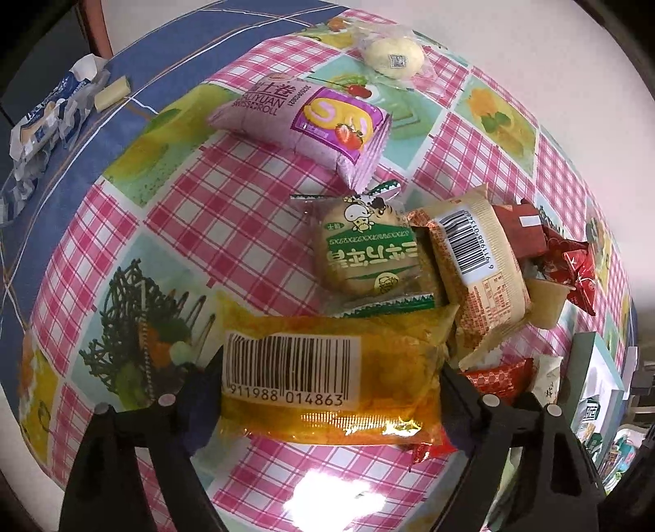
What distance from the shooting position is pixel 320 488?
0.358 ft

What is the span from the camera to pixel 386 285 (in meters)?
0.116

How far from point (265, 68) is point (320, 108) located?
0.117 m

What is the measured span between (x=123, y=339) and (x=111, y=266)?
0.044 m

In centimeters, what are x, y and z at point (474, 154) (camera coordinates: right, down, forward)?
(13.3, -11.4, 17.6)

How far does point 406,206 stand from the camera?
15.1cm

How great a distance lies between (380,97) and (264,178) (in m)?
0.131

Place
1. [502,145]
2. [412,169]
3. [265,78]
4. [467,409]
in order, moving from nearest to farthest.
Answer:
[467,409] < [265,78] < [412,169] < [502,145]

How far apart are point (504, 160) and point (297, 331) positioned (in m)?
0.254

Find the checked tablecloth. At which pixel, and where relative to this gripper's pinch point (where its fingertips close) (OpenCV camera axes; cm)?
[229, 213], offset (-5.4, -7.3, 0.0)

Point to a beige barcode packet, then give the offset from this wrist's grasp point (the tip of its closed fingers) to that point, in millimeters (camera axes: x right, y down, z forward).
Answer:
[479, 262], offset (78, -44, -20)

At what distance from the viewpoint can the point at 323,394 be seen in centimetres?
8.0

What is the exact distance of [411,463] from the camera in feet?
0.394

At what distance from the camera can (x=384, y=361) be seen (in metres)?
0.083

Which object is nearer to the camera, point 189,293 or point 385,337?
point 385,337

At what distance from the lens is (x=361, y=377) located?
8.1cm

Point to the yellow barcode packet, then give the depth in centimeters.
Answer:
(328,377), 8.1 centimeters

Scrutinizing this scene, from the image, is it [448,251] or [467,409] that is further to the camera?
[448,251]

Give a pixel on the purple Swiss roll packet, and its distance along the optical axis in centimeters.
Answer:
(303, 119), 11.1 centimeters

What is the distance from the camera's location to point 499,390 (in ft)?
0.416

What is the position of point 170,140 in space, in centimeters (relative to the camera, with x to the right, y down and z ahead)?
(-10.9, -9.9, 13.1)

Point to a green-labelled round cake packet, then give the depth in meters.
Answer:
[369, 254], 0.116 meters
